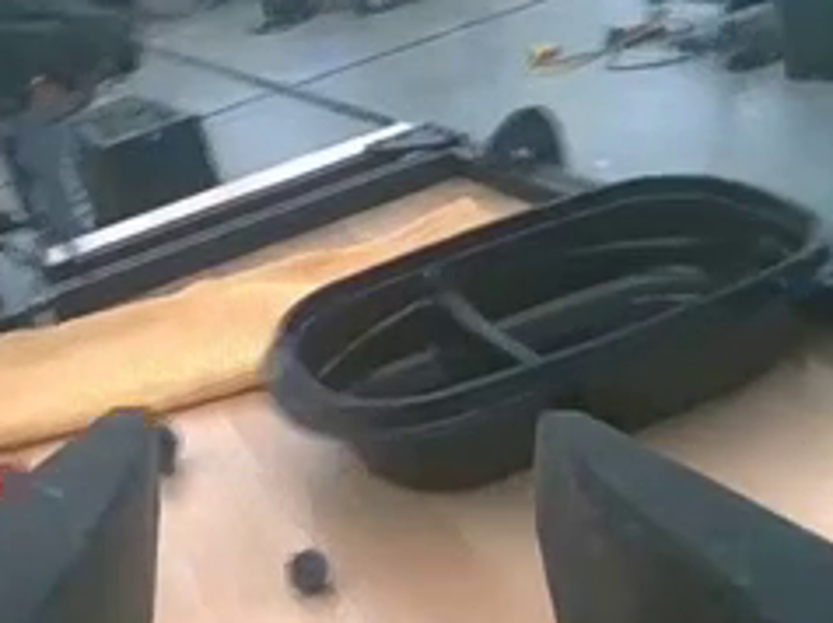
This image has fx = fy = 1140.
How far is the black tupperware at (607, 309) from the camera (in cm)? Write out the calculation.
Real size ≈ 22.5 cm
Endpoints: (302, 423), (820, 231)
Size in the image = √((820 − 302)² + (423 − 231)²) = 552 px
Distance from the camera = focal length × real size / size in the image = 1140 × 22.5 / 552 = 46.5 cm
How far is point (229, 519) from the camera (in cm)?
46.8
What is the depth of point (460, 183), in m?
0.78
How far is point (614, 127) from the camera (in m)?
3.41
